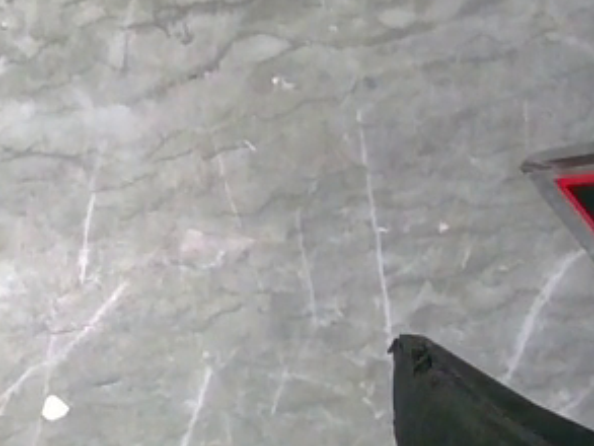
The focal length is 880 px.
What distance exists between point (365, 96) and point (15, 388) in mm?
156

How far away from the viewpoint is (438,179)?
26.9cm

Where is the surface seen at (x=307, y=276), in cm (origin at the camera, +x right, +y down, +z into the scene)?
(0.2, 1.7, 28.0)

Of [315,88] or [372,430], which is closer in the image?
[315,88]

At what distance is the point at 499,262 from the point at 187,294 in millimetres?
97

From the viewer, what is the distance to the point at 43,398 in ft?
0.978

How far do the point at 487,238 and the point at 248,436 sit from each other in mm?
103

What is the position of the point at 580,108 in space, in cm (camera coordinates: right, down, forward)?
(7.8, -3.2, 26.1)

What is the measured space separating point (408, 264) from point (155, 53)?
100 mm

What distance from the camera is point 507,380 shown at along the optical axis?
28.7 centimetres

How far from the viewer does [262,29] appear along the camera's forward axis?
0.258 metres

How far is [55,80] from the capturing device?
0.264 meters

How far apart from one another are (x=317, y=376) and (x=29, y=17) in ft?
0.477

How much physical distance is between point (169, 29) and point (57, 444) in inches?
5.95

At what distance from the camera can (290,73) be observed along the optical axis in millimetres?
261

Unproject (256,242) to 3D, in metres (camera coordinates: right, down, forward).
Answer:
(-0.014, 0.006, 0.277)

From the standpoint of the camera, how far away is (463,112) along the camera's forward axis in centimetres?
26.2

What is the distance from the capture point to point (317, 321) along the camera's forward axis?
0.933 ft

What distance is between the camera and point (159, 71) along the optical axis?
0.862 feet
